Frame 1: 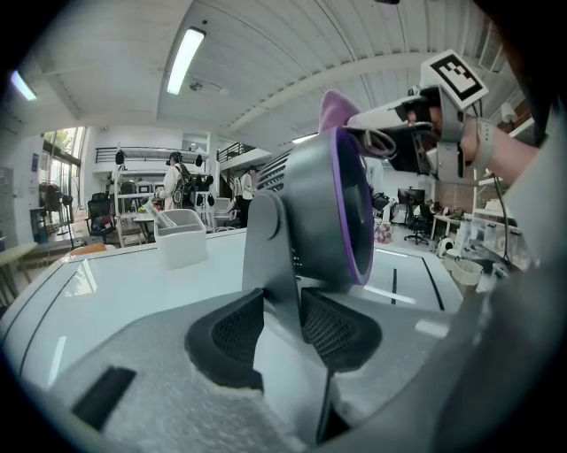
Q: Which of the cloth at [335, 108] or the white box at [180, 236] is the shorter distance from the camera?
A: the cloth
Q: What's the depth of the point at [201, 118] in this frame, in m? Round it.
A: About 2.4 m.
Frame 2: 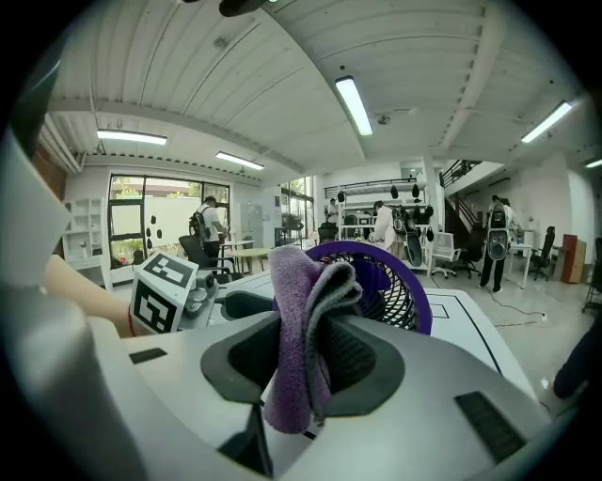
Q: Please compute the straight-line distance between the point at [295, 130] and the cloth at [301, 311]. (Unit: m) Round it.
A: Close to 3.0 m.
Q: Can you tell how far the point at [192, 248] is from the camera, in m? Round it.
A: The camera is 1.3 m from the point at [192, 248].
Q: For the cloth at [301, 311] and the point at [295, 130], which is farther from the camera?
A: I'd go with the point at [295, 130].
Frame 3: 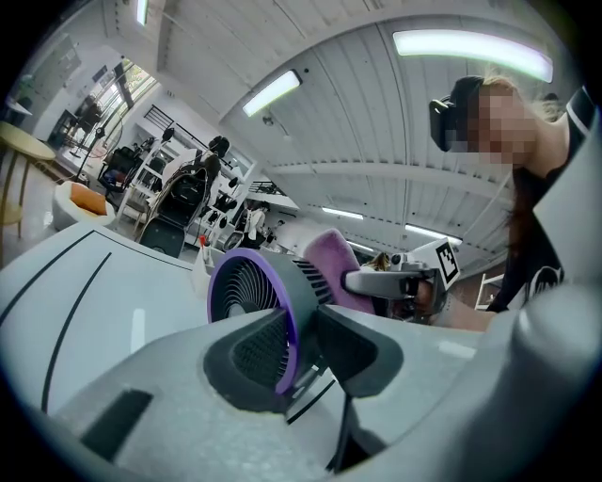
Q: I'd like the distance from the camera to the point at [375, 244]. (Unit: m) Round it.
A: Roughly 5.2 m from the viewpoint.
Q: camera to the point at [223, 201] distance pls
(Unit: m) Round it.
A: The depth is 2.7 m.
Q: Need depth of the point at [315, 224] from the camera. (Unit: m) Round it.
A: I'd say 5.4 m.
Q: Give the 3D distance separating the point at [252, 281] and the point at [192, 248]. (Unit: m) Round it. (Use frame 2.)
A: The distance is about 1.3 m.
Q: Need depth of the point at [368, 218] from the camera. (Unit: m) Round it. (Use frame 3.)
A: The point at [368, 218] sits about 3.9 m away.
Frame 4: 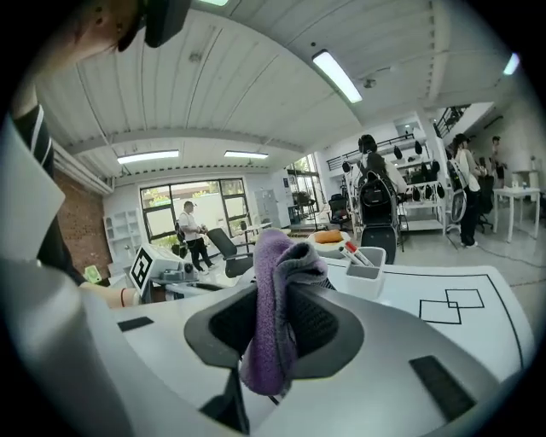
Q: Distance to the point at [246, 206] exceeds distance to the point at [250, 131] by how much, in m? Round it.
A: By about 2.3 m.
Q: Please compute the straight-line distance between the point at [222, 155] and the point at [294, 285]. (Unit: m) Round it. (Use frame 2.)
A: Approximately 3.2 m.
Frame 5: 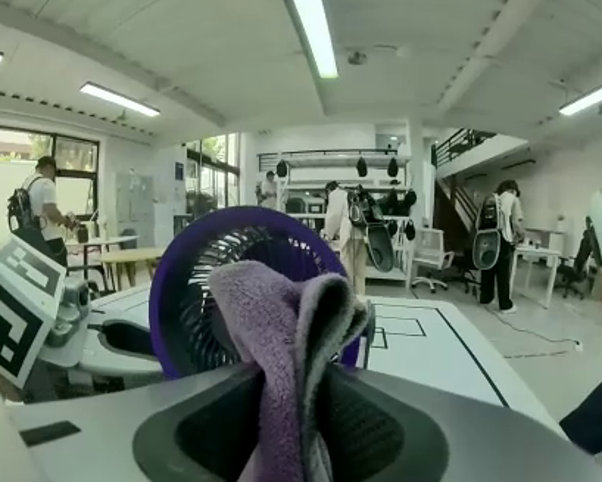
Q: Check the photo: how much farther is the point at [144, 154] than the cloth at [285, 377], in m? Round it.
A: by 3.8 m
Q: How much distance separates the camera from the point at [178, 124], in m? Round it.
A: 3.7 m or so.
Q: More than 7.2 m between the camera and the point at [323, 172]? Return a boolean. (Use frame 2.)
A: false
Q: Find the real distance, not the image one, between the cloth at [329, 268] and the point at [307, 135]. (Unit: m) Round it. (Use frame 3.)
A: It comes to 2.7 m.
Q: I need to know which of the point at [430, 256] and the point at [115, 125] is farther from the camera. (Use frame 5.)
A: Farther: the point at [115, 125]
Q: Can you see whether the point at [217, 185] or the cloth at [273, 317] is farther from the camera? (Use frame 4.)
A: I think the point at [217, 185].
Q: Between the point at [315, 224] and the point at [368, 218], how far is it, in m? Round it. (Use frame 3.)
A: Approximately 2.0 m.
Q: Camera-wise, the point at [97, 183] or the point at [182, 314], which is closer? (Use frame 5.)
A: The point at [182, 314] is closest.
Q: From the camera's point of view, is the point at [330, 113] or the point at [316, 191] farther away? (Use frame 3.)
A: The point at [316, 191] lies farther out.
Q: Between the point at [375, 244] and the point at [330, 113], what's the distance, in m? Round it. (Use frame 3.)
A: It's about 4.8 m.
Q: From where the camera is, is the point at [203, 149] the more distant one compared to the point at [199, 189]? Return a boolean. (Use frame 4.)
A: false
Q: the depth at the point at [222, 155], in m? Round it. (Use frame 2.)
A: Around 2.3 m.
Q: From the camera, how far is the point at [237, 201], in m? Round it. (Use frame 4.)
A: The camera is 4.7 m from the point at [237, 201].
